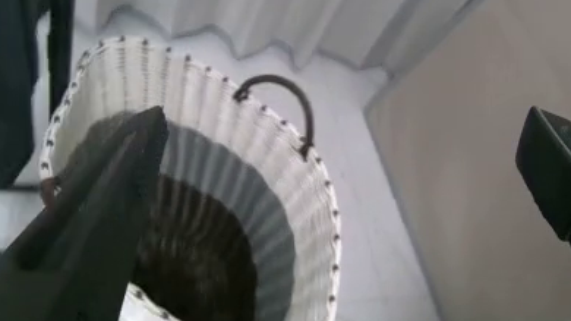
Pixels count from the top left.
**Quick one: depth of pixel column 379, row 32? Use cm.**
153.0 cm.

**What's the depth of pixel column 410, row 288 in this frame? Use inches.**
49.6 in.

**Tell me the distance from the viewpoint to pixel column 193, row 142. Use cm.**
86.3 cm.

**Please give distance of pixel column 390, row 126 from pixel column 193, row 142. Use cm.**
76.5 cm.

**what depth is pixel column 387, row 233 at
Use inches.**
51.8 in.

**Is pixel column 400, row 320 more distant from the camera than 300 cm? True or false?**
False.

